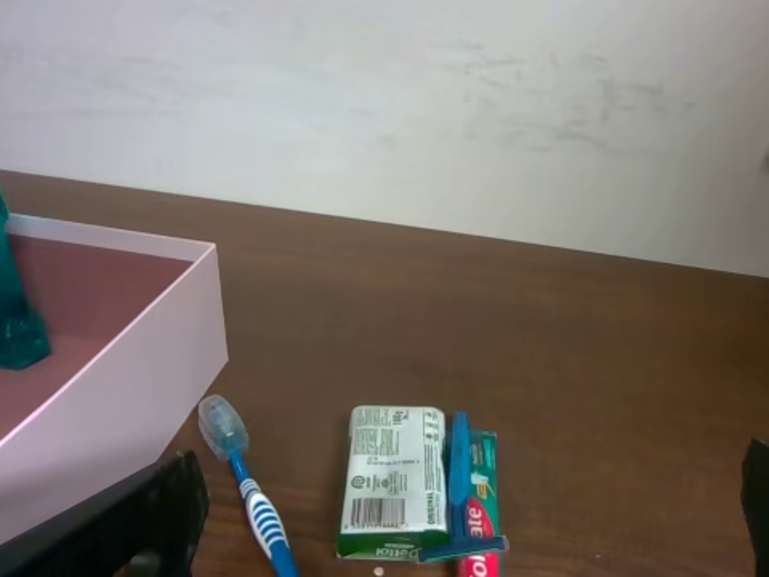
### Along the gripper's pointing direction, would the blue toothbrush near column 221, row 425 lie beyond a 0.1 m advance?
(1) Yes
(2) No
(1)

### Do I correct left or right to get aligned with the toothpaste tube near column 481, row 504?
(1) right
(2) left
(1)

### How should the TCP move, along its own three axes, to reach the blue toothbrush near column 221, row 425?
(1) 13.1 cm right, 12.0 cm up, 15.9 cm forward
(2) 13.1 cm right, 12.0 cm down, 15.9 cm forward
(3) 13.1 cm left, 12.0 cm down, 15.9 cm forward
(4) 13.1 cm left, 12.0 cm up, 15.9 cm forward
(3)

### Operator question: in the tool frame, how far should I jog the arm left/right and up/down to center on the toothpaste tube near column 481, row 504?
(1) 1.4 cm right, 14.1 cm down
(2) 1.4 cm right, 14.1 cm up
(1)

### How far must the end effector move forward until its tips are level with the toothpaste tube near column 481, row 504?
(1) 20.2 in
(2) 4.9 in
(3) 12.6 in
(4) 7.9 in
(2)

